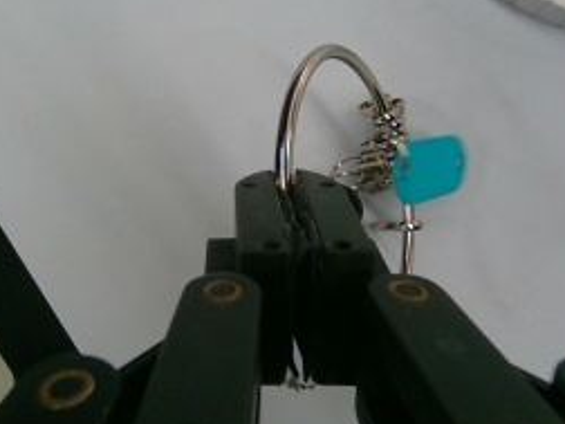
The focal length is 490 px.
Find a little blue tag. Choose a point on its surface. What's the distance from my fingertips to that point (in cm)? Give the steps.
Where the fingertips would meet: pixel (282, 211), depth ≈ 11.2 cm
Little blue tag: pixel (427, 178), depth ≈ 18.2 cm
Forward = object depth − fingertip depth = 18.2 − 11.2 = 7.0 cm
Right of the fingertips ≈ 6.0 cm
Down from the fingertips ≈ -0.8 cm
Distance = √(forward² + right² + down²) = √(7.0² + 6.0² + (-0.8)²) = 9.3 cm
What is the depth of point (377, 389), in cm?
7.2
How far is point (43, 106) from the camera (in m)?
0.241
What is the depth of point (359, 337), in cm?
7.9
